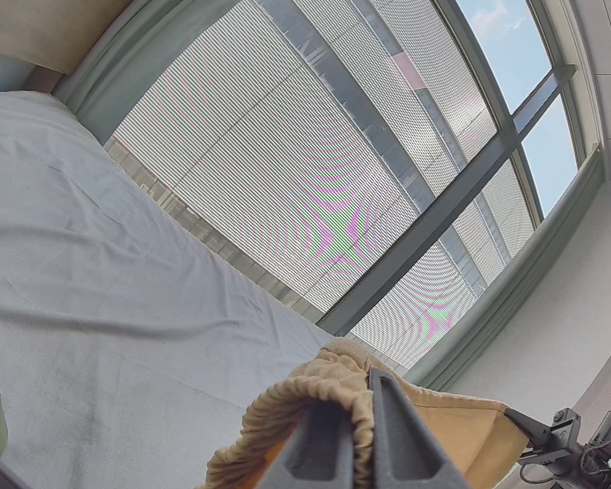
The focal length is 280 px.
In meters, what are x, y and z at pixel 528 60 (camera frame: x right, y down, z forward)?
(1.523, -1.311, 1.328)

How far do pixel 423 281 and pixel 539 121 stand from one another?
1.476m

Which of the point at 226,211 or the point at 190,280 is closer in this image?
the point at 190,280

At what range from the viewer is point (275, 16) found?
0.950 m

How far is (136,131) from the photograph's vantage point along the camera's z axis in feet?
3.156

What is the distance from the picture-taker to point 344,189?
130.4 cm

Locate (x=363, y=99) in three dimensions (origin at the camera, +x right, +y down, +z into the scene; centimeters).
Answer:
(25.2, -67.1, 117.6)

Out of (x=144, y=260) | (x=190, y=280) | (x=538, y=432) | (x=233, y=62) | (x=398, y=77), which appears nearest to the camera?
(x=538, y=432)

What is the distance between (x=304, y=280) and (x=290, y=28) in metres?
1.160

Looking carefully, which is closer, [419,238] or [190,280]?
[190,280]

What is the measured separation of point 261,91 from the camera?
1.053 meters

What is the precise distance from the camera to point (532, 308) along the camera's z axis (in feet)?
5.555

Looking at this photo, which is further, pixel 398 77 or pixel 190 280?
pixel 398 77

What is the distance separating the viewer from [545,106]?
52.02 inches

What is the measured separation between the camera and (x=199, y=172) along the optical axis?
1.100 meters

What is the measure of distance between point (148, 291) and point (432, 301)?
1.562 m

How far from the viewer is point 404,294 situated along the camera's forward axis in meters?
1.528

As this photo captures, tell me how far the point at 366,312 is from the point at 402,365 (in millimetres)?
621

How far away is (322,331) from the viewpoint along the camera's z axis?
1348 millimetres

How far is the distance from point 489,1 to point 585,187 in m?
1.717

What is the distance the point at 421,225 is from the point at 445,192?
25.5 centimetres

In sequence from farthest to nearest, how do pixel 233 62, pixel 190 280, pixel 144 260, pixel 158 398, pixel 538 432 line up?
pixel 233 62 → pixel 190 280 → pixel 144 260 → pixel 158 398 → pixel 538 432

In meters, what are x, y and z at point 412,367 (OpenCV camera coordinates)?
(0.693, 0.843, 1.720)
